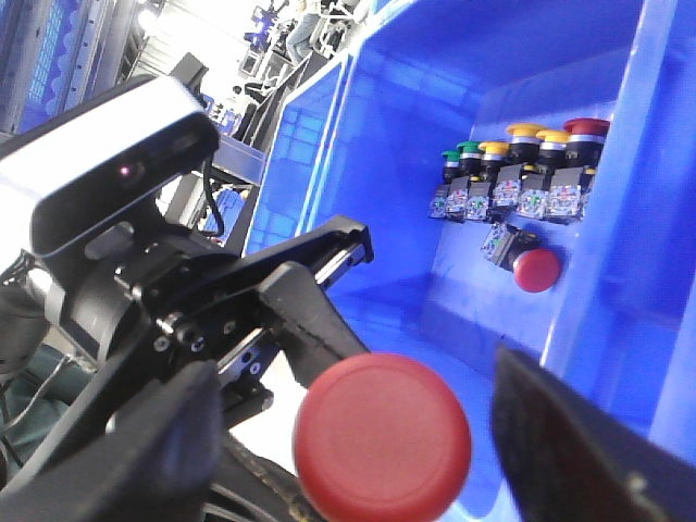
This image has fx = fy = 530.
Lining up with the red button at (383, 448) — what's the left/right and up/down move for the gripper (centimeters)? Use signs: + is right and down.
0.5, 0.7
